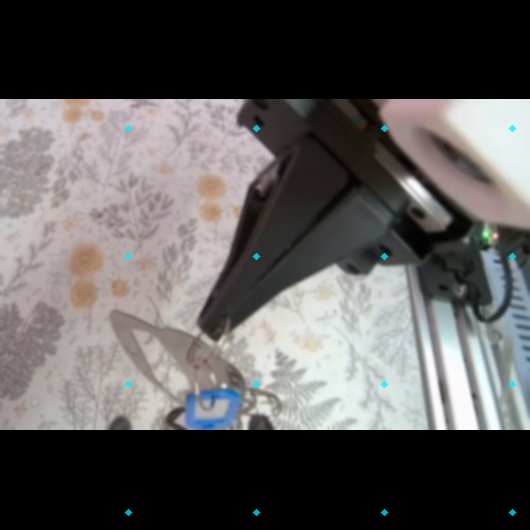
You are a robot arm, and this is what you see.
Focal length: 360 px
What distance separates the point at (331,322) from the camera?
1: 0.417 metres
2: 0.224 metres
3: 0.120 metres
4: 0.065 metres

1

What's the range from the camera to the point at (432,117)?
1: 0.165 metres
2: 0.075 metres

2

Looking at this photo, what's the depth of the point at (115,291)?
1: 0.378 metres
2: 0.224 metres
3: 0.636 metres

1

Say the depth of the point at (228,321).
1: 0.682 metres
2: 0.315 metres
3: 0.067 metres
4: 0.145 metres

4

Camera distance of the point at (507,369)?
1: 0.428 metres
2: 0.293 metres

1

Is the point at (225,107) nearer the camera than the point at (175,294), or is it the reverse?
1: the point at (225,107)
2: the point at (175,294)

2

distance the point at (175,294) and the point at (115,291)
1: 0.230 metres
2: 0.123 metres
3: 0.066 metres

3

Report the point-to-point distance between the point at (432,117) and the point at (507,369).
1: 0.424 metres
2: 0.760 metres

1

